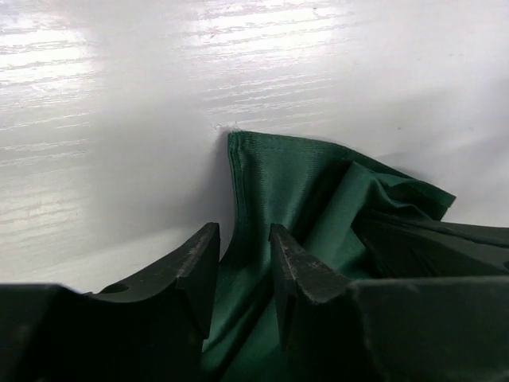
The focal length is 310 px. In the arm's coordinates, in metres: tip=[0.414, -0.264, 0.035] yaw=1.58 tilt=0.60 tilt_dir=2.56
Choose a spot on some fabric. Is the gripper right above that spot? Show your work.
Fabric: at (310, 186)
Spot straight below the gripper: (233, 214)
Gap right in the picture: about 0.045 m
Gap up in the picture: about 0.010 m
Picture right, in the arm's axes = (cos(yaw), sin(yaw)) = (cos(1.58), sin(1.58)) = (-0.009, 1.000)
Picture up, in the arm's axes = (-sin(yaw), cos(yaw)) = (-1.000, -0.009)
Move = gap right * picture right + gap up * picture up = 0.045 * (-0.009, 1.000) + 0.010 * (-1.000, -0.009) = (-0.010, 0.045) m
New position = tip + move = (0.414, -0.264) + (-0.010, 0.045) = (0.404, -0.219) m
Distance to move = sqrt((-0.010)^2 + 0.045^2) = 0.046 m
Lined up (within 0.02 m)? 0.046 >= 0.02, so no
